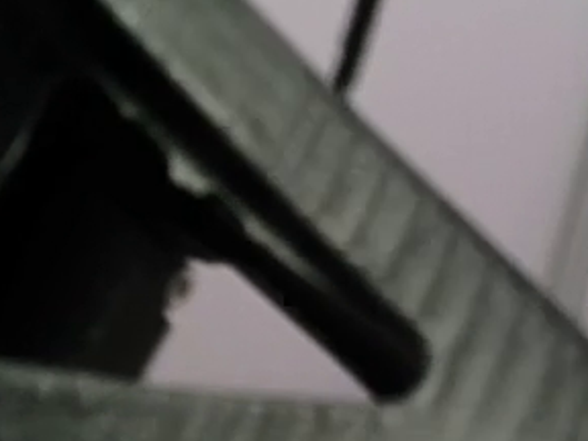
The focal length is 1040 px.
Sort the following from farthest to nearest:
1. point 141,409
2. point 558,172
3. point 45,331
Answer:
point 558,172
point 45,331
point 141,409

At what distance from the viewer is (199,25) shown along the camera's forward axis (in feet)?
0.275

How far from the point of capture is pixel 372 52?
2.448ft

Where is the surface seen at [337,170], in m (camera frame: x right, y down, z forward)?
(0.003, -0.004, 0.081)

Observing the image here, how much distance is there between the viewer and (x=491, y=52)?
2.635ft

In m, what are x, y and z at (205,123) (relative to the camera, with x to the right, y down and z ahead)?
(-0.007, -0.008, 0.083)

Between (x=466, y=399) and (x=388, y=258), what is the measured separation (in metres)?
0.012

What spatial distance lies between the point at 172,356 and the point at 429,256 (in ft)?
2.214

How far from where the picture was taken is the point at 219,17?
8.4cm

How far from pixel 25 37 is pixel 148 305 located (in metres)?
0.045

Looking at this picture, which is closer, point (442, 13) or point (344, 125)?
point (344, 125)

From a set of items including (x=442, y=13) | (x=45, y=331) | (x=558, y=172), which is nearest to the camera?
(x=45, y=331)

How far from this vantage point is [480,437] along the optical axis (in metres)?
0.073

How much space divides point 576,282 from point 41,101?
87.4 centimetres

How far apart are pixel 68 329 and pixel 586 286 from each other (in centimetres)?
85.6

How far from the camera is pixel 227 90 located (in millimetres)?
82

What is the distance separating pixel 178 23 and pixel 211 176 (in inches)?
0.51

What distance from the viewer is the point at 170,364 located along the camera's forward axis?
74.1 centimetres

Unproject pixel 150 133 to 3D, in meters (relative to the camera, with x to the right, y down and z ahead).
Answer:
(-0.012, -0.008, 0.090)

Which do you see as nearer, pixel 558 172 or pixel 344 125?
pixel 344 125

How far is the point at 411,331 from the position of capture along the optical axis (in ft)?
0.257

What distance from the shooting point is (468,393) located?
0.074 metres
